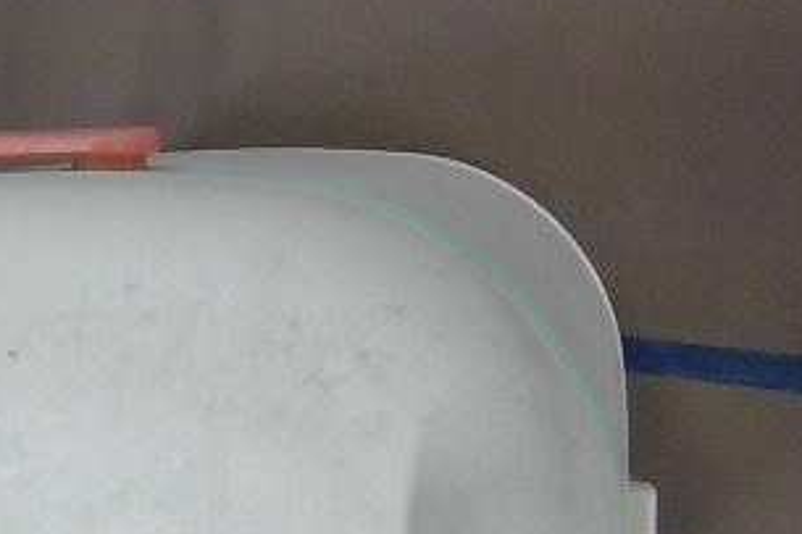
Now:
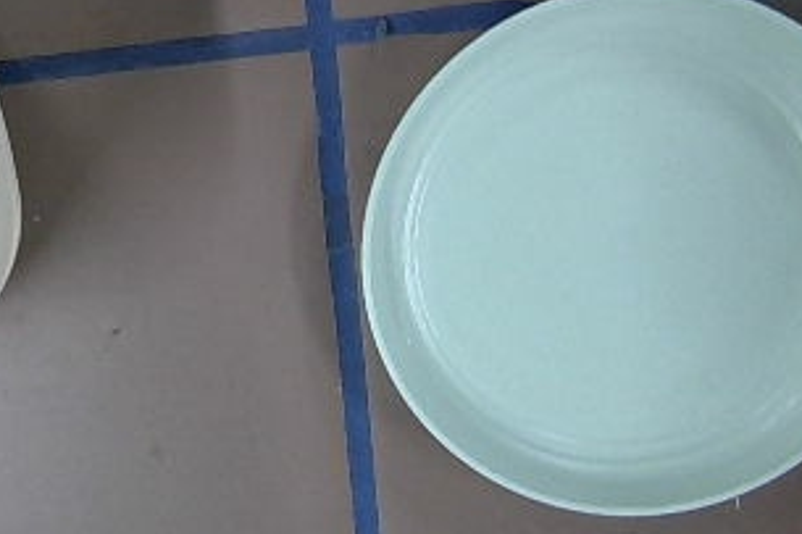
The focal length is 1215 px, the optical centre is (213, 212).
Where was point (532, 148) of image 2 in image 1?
out of view
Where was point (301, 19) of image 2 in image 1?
out of view
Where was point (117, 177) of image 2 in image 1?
out of view
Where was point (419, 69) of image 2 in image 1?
out of view
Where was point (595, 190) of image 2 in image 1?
out of view
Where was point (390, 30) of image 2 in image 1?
out of view
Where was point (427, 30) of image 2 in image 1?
out of view
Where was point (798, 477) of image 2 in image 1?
out of view
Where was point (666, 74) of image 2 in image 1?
out of view
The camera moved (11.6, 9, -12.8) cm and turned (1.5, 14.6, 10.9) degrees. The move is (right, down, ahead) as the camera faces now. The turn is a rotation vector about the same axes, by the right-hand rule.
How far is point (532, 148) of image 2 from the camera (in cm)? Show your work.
Match in image 1: out of view, so can't triangulate
Estimated depth ≈ 46.4 cm
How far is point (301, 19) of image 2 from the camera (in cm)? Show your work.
Match in image 1: out of view, so can't triangulate
Estimated depth ≈ 47.5 cm
